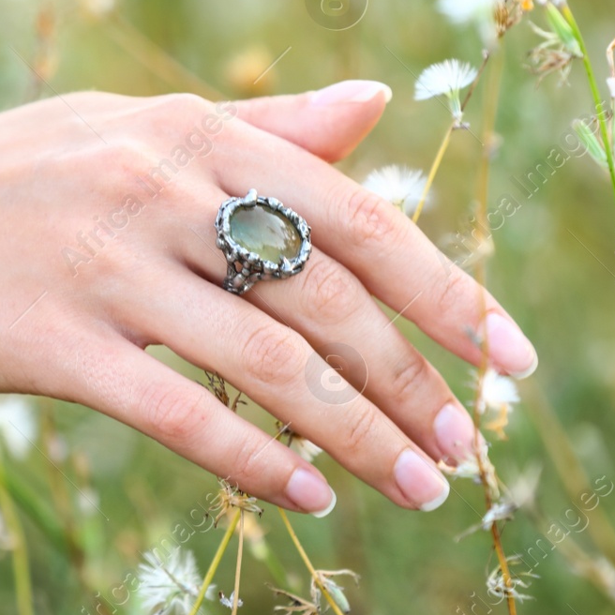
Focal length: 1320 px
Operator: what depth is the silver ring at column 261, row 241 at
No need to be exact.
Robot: Approximately 34 centimeters
